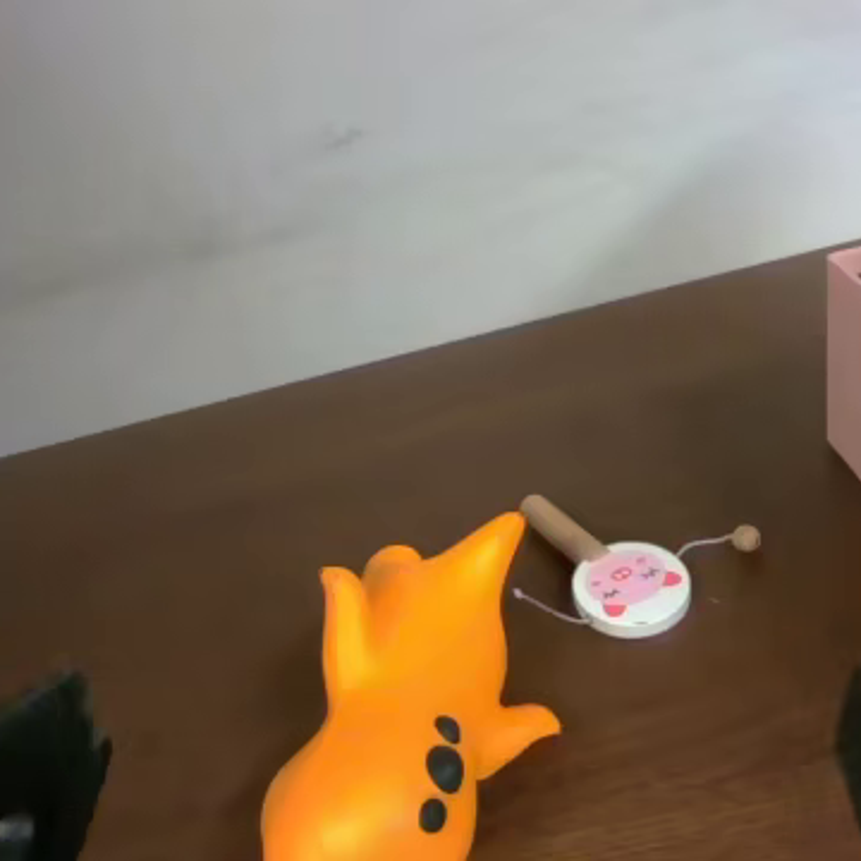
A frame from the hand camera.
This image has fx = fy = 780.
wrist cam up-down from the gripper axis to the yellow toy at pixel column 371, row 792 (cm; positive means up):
-11.3
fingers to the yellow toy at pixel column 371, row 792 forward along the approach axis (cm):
7.9
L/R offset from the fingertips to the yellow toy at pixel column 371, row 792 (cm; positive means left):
+2.9
